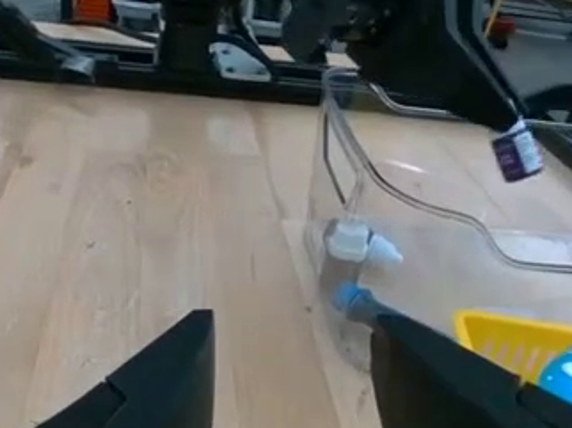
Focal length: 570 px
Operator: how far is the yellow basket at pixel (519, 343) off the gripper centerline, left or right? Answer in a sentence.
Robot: That's 111 millimetres to the right.
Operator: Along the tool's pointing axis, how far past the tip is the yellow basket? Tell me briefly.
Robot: Roughly 118 millimetres.
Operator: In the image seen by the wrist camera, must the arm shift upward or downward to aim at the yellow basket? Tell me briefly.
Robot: Down, in the image.
